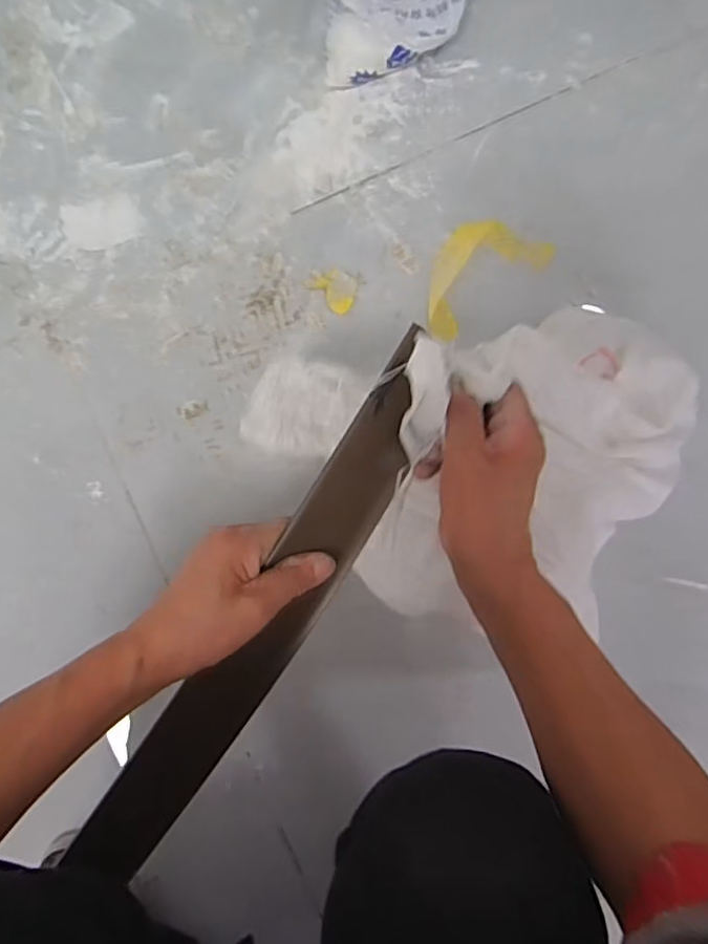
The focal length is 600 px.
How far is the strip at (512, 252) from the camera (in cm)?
65.3
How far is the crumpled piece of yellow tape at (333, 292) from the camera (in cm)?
65.8
